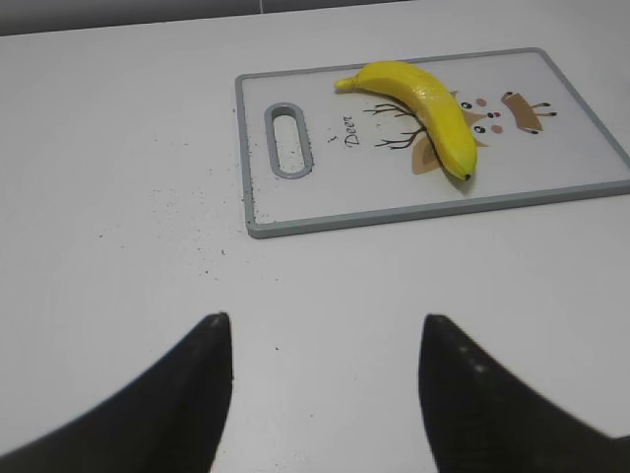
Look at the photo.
Input: Tell me the distance from the viewpoint to the point at (526, 221). Report lengths in inches.
Output: 16.2 inches
Input: please estimate depth for the point at (62, 26)
Report lengths in inches.
Output: 25.7 inches
Input: How far away does the point at (566, 186) sit from the point where this was shot, in inches?
Output: 16.9 inches
